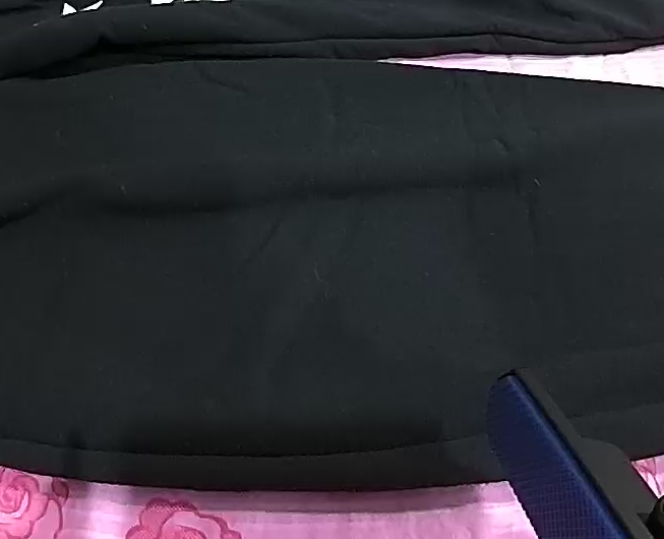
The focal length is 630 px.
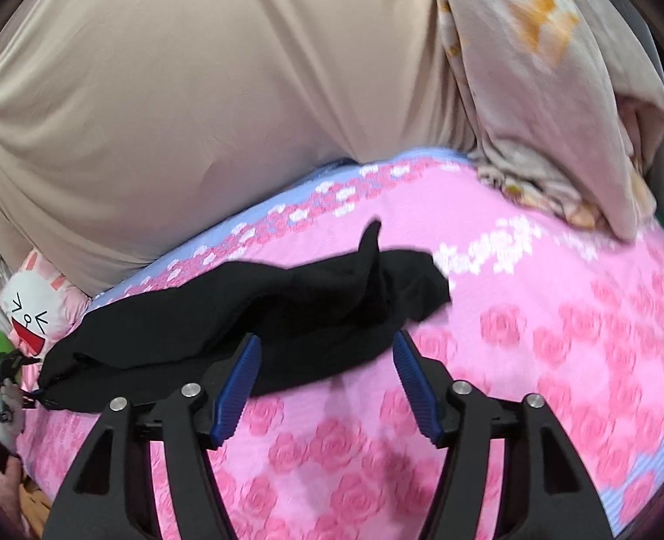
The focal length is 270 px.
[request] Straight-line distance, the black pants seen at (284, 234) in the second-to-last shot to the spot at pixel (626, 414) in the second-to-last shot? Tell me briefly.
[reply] About 0.141m apart.
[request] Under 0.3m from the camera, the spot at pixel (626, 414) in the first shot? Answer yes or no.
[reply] Yes.
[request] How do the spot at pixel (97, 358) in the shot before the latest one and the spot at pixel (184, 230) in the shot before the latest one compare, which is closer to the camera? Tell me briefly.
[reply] The spot at pixel (97, 358) in the shot before the latest one is in front.
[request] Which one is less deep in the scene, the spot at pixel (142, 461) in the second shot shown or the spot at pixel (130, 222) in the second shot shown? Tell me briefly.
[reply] Pretty sure it's the spot at pixel (142, 461) in the second shot shown.
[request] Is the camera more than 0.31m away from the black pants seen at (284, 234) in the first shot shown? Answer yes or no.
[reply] No.
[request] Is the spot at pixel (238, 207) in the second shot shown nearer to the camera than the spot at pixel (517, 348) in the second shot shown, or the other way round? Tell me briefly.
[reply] The spot at pixel (517, 348) in the second shot shown sits closer.
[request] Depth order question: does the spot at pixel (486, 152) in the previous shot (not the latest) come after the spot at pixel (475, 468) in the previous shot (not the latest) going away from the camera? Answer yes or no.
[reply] Yes.
